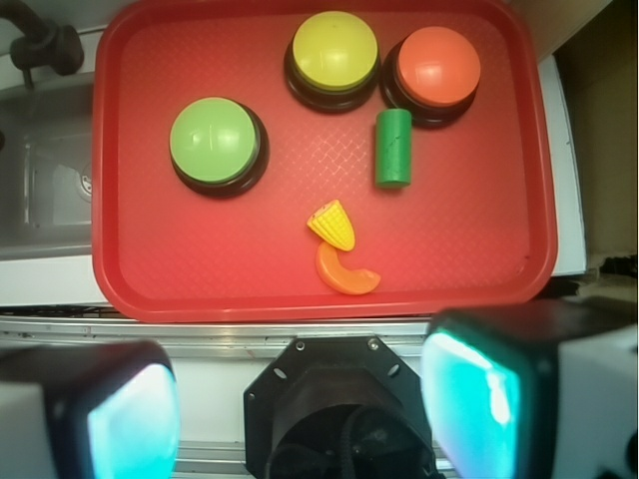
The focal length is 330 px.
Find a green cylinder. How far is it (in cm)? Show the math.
Pixel: (392, 148)
Edges: (374, 148), (410, 148)
Size in the image = 410 - 374 = 36 px
Actual size ≈ 2.9 cm
Distance from the camera = focal length · actual size / size in the image = 330 · 2.9 / 36 = 26.6 cm
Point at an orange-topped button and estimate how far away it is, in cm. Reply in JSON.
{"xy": [434, 68], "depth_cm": 26.1}
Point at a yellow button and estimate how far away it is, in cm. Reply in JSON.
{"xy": [334, 50], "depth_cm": 26.2}
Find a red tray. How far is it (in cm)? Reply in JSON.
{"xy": [140, 279], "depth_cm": 29.1}
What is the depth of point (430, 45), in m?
0.262
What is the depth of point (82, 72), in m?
0.302
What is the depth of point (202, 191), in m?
0.282
